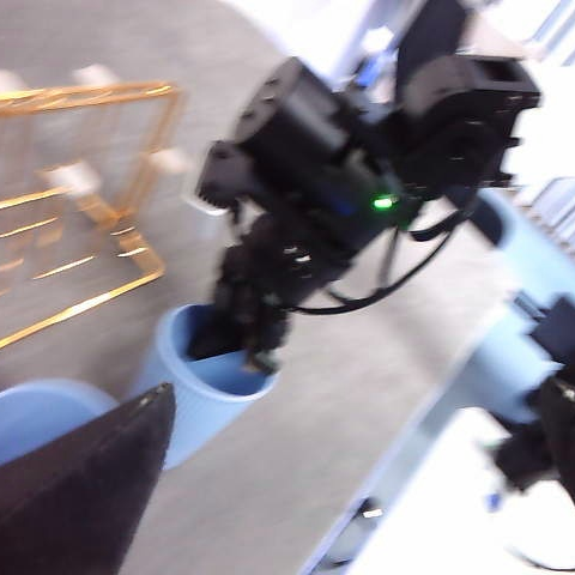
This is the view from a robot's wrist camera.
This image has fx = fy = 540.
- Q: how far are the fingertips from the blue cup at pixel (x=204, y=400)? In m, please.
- Looks like 0.242 m.
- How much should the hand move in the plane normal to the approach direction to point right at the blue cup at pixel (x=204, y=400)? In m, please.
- It's 0.099 m left and 0.118 m down.
